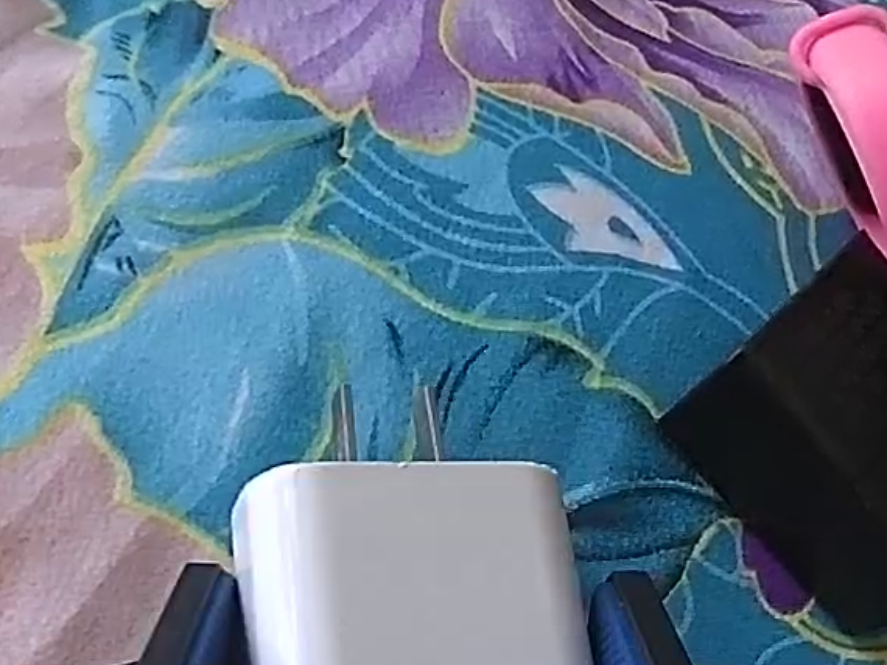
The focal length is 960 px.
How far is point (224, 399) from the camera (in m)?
0.14
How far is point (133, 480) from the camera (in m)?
0.13
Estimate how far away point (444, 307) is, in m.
0.15
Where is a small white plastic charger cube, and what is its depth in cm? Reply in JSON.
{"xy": [408, 600], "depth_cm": 10.5}
